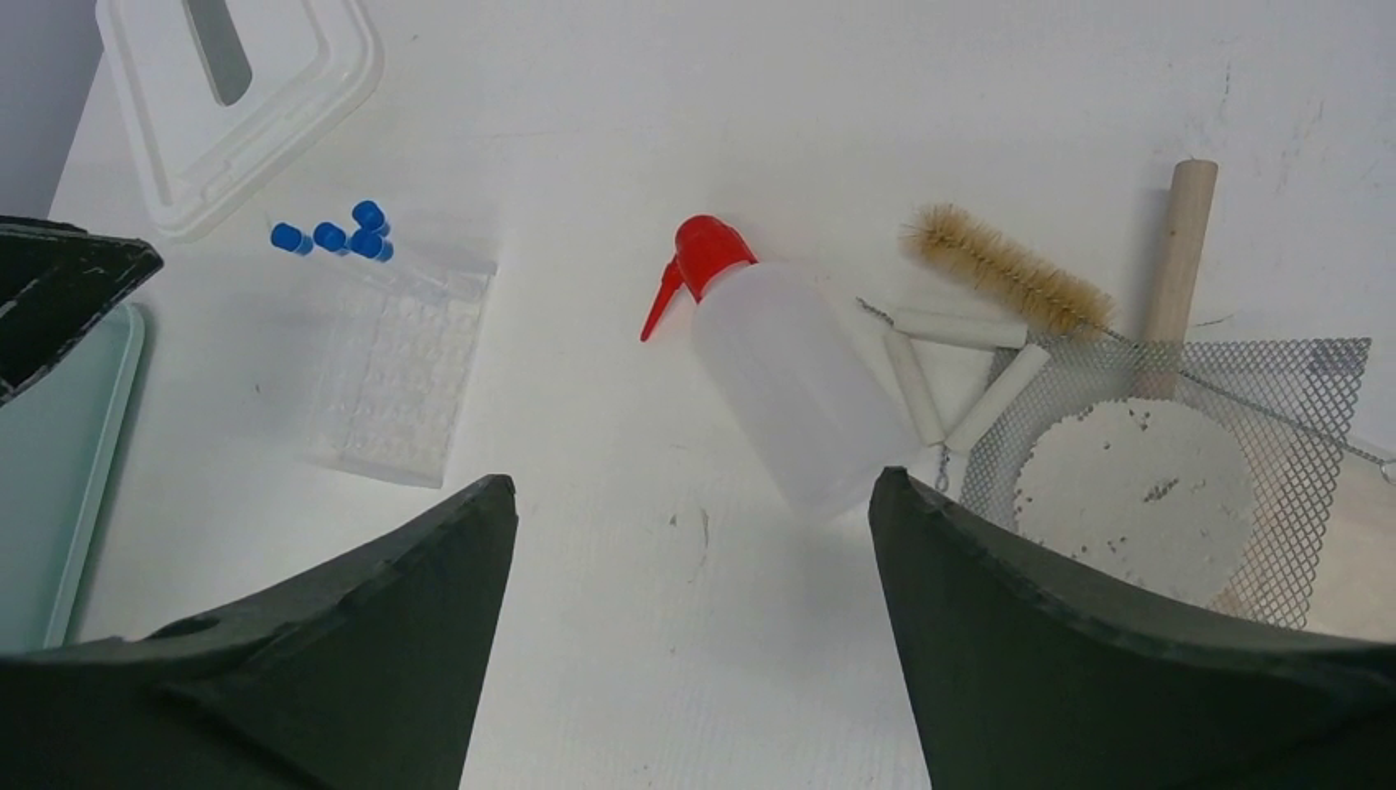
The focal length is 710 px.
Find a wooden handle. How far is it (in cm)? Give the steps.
Location: (1194, 173)
Endpoints: (1162, 341), (1198, 160)
Apparent size = sqrt((1198 - 1162)**2 + (341 - 160)**2) = 185 px
True size ~ 7.0 cm
Distance = focal length * true size / apparent size = 710 * 7.0 / 185 = 26.9 cm
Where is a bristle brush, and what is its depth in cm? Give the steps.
Location: (957, 246)
Endpoints: (919, 222), (1105, 330)
Apparent size = sqrt((1105 - 919)**2 + (330 - 222)**2) = 215 px
True size ~ 9.0 cm
Distance = focal length * true size / apparent size = 710 * 9.0 / 215 = 29.7 cm
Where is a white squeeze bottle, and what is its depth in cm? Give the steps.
Location: (817, 412)
Endpoints: (729, 403), (830, 312)
Apparent size = sqrt((830 - 729)**2 + (403 - 312)**2) = 136 px
True size ~ 5.8 cm
Distance = focal length * true size / apparent size = 710 * 5.8 / 136 = 30.3 cm
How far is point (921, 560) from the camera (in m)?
0.117
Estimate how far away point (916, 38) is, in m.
0.355
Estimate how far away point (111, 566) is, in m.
0.471
